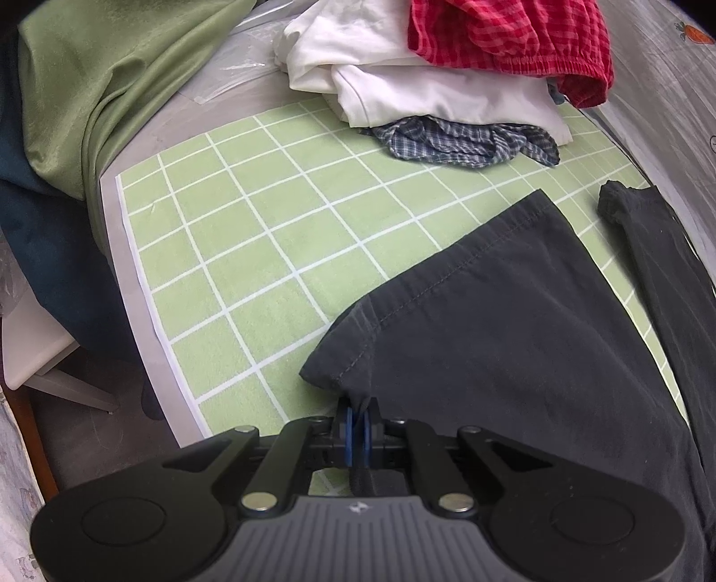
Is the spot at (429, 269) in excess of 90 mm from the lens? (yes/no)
yes
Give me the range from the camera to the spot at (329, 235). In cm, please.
21.1
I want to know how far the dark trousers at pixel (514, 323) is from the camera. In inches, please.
7.8
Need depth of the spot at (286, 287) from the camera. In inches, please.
7.6
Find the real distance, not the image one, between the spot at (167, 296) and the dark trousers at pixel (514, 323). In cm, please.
22.0
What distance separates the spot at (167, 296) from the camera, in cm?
18.0
